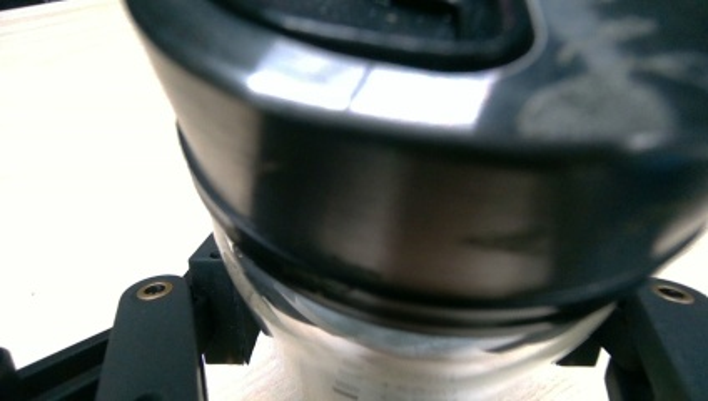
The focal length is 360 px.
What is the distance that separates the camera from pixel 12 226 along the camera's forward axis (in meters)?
0.204

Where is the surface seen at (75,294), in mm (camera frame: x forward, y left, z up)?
(178, 138, -47)

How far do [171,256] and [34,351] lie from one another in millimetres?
67

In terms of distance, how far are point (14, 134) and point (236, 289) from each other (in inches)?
11.29

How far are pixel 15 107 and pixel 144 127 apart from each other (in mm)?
109

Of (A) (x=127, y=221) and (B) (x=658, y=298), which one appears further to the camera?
(A) (x=127, y=221)

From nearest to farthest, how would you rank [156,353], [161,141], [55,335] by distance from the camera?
[156,353]
[55,335]
[161,141]

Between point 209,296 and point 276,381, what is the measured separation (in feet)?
0.308

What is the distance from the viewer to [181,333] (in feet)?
0.196

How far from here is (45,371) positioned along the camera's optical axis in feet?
0.200

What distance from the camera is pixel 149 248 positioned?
0.196 m

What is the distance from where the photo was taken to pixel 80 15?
37.3 centimetres

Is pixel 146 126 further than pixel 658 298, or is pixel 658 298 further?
pixel 146 126

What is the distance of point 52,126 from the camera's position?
0.262 m

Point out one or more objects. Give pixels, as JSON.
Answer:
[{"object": "black lid", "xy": [401, 208]}]

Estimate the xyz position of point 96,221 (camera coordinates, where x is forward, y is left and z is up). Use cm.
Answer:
(20.7, 14.9, -1.2)

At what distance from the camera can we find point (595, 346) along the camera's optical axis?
7.6 cm

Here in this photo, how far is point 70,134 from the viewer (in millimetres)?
255
